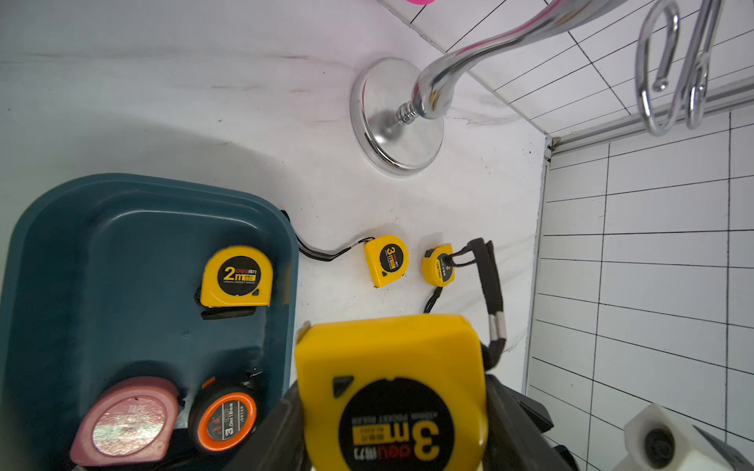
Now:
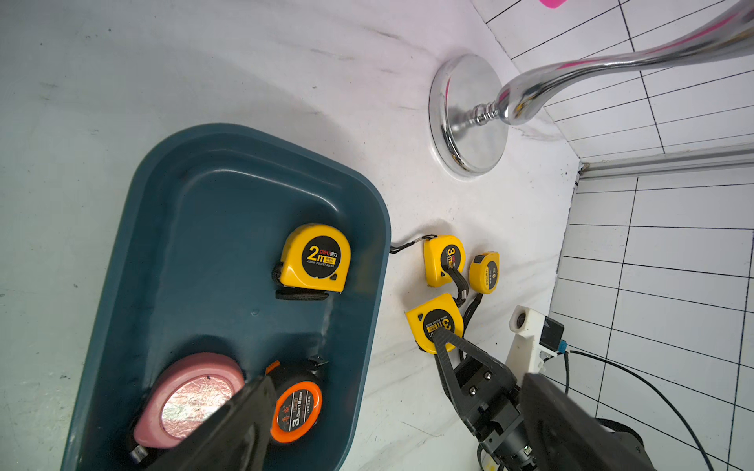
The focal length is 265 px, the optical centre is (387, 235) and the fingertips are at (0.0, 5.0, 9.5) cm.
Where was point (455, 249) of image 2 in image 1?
[395, 247]
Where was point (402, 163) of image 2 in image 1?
[329, 173]
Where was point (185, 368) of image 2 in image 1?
[113, 393]
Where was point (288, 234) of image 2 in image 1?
[208, 259]
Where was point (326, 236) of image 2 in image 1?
[242, 256]
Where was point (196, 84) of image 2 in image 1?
[99, 140]
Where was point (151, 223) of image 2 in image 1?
[58, 269]
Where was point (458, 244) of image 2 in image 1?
[398, 242]
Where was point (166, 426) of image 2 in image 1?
[98, 446]
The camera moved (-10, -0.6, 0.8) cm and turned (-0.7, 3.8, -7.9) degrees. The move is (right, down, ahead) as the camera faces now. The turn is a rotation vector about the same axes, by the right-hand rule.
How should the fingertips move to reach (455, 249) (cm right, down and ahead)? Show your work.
Match in image 1: (395, 247)
Lens distortion: small
With the camera's turn undone = (395, 247) rotated by (0.7, -3.8, 7.9) degrees = (376, 244)
Parallax in x = 376 - 455 = -79 px
Pixels from centre = 376 - 387 = -11 px
Depth = (focal length · move right - pixels from centre · move ahead) / parallax = (265 · (-10) - (-11) · 0.8) / (-79) = (-2650 - (-8.8)) / (-79) = -2641.2 / (-79) = 33.4 cm
Right of the camera ≈ 8.6 cm
Down from the camera ≈ 1.6 cm
Offset = (right, down, depth) - fingertips = (8.6, 1.6, 33.4) - (0.0, 5.0, 9.5) = (8.6, -3.4, 23.9) cm
Would the fingertips close on that exact spot? no
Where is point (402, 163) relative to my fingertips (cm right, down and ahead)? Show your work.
Match in image 1: (329, 173)
Lens distortion: small
With the camera's turn undone = (329, 173) rotated by (0.7, -3.8, 7.9) degrees = (320, 160)
Parallax in x = 320 - 402 = -82 px
Pixels from centre = 320 - 387 = -67 px
Depth = (focal length · move right - pixels from centre · move ahead) / parallax = (265 · (-10) - (-67) · 0.8) / (-82) = (-2650 - (-53.6)) / (-82) = -2596.4 / (-82) = 31.7 cm
Right of the camera ≈ 1.8 cm
Down from the camera ≈ -8.2 cm
Offset = (right, down, depth) - fingertips = (1.8, -8.2, 31.7) - (0.0, 5.0, 9.5) = (1.8, -13.2, 22.2) cm
Would the fingertips close on that exact spot? no
